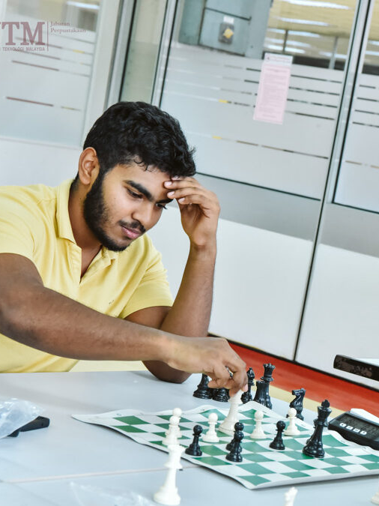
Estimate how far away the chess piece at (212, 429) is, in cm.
155.9
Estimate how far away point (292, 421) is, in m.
1.703
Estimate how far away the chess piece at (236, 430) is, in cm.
147.4
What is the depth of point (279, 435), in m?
1.587
